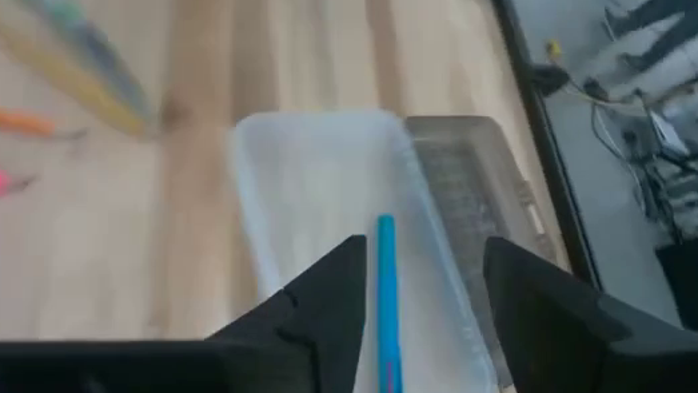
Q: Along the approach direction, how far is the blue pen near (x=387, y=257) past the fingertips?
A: roughly 17.2 cm
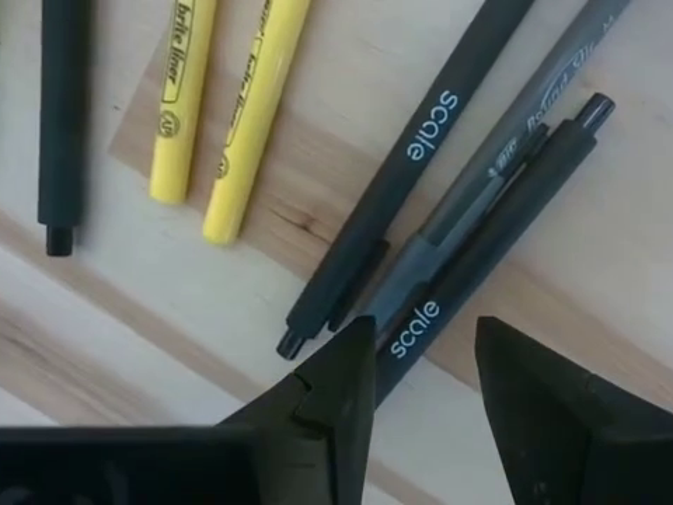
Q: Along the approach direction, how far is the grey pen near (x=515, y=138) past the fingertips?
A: roughly 1.6 cm
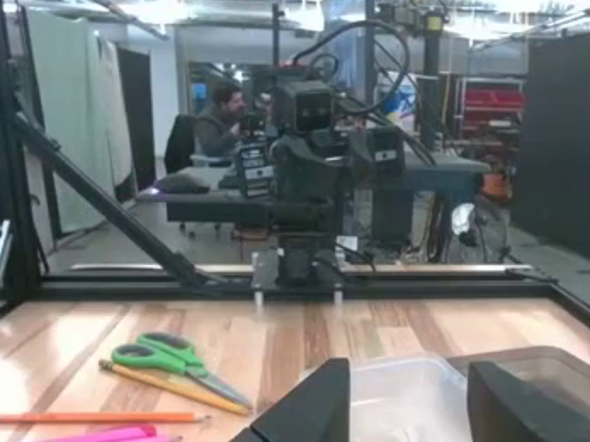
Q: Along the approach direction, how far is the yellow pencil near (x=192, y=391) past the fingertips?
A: roughly 34.1 cm
